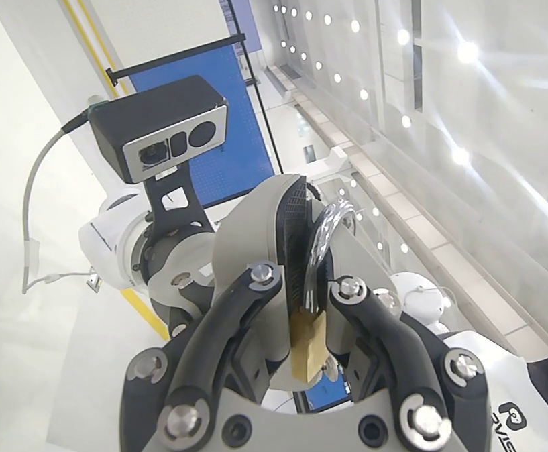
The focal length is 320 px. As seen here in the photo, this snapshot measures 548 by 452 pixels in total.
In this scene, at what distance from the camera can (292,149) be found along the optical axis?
6.460m

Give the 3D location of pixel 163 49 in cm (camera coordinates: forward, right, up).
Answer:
(276.0, -95.3, 151.5)

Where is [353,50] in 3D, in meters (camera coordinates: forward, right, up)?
(5.560, 1.445, 3.213)

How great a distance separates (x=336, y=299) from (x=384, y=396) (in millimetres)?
29

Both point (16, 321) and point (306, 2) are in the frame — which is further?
point (306, 2)

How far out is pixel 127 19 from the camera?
257.8 cm

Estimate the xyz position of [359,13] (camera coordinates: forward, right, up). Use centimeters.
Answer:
(495.2, 140.0, 353.0)

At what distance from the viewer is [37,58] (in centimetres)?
180.8

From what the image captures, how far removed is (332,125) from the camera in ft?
22.564

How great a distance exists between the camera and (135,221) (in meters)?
0.264

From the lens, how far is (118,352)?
175.8cm

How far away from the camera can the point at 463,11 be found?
321.1 cm

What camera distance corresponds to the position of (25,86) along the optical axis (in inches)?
19.81

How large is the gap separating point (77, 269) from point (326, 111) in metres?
7.233

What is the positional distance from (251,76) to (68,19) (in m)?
1.443

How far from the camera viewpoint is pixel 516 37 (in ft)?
9.043

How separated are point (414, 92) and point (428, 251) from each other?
249.6 cm

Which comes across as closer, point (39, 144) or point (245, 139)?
point (39, 144)

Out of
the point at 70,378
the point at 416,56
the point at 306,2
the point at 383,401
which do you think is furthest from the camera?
the point at 306,2

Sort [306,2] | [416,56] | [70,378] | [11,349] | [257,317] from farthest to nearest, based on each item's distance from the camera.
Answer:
[306,2]
[416,56]
[70,378]
[11,349]
[257,317]

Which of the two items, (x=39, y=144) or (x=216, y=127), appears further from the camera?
(x=39, y=144)

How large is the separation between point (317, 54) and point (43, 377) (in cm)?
767.8

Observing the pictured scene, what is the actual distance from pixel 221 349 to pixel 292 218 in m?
0.054
